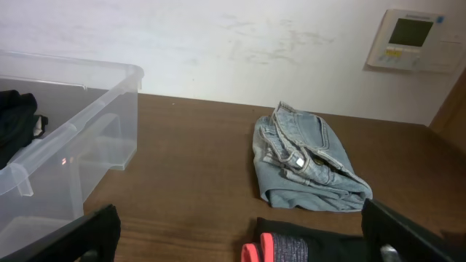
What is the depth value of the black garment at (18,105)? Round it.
37 centimetres
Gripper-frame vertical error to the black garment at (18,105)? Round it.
5 centimetres down
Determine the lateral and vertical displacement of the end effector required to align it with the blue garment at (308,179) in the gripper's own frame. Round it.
10 centimetres to the right and 12 centimetres down
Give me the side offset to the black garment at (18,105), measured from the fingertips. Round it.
33 centimetres to the left
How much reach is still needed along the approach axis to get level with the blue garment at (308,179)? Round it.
19 centimetres
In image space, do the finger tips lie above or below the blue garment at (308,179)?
below
